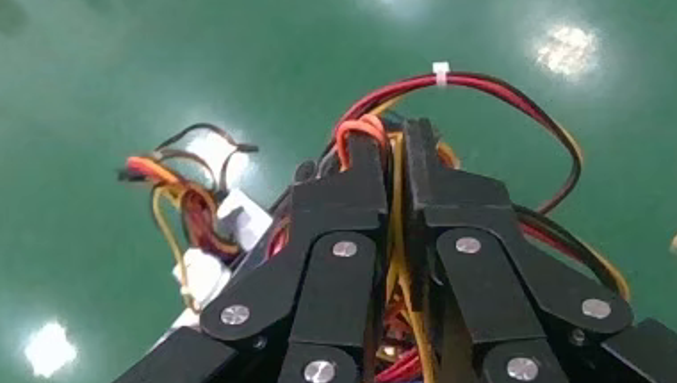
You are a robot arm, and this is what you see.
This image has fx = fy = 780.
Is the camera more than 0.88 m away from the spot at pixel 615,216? yep
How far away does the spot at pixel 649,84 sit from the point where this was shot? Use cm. 169.3 cm
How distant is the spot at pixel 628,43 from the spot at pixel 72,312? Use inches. 76.0 in
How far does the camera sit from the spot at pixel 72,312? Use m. 2.625 m
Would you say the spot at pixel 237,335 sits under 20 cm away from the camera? yep
